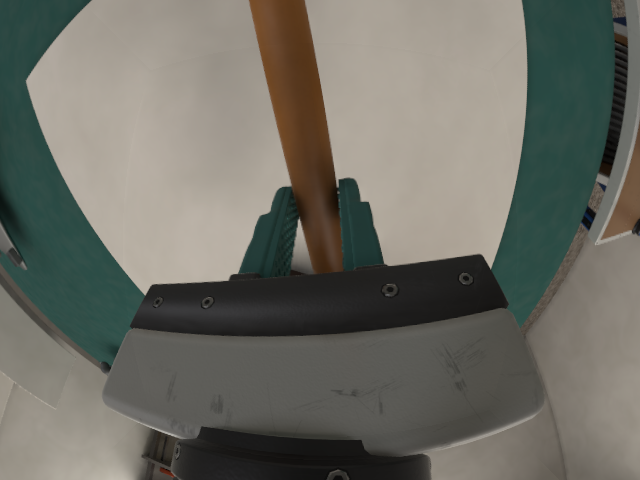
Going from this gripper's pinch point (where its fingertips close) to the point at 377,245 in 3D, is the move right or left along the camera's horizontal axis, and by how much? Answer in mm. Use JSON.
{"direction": "right", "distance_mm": 23}

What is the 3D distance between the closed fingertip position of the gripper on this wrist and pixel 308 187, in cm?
2.3

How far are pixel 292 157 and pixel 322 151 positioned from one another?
15 mm

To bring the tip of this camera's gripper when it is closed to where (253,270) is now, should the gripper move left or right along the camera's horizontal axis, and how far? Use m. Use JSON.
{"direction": "left", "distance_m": 0.024}

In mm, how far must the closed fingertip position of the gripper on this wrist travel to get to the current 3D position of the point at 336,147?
129

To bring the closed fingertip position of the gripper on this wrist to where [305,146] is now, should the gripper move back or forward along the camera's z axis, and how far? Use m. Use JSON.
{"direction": "back", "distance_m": 0.037}

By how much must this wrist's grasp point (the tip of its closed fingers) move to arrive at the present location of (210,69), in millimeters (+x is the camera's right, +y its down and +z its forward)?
(-110, -147, 47)

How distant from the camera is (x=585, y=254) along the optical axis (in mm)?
1317

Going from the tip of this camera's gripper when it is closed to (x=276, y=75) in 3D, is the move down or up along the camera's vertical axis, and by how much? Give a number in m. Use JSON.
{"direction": "up", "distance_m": 0.046}

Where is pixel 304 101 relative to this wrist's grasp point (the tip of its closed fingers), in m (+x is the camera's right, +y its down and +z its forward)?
(-0.006, -0.036, -0.050)

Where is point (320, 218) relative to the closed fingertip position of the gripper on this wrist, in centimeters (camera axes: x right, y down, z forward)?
(0.1, 1.5, -1.2)

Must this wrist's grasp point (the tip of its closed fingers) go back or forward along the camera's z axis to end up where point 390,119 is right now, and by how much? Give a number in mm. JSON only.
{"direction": "forward", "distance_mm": 82}

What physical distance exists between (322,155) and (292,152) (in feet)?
0.048

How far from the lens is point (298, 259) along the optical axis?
1.189 feet

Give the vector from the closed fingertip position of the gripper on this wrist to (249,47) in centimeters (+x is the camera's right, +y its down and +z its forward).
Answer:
(-6.7, -16.0, 3.6)

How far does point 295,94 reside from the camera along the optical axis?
98 mm

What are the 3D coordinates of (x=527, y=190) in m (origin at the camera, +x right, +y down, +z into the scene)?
(0.313, -0.075, 0.283)

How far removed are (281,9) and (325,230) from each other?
0.385 ft

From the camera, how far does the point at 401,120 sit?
9.15 inches

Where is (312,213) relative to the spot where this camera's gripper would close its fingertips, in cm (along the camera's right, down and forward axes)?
(-0.3, 1.2, -1.3)
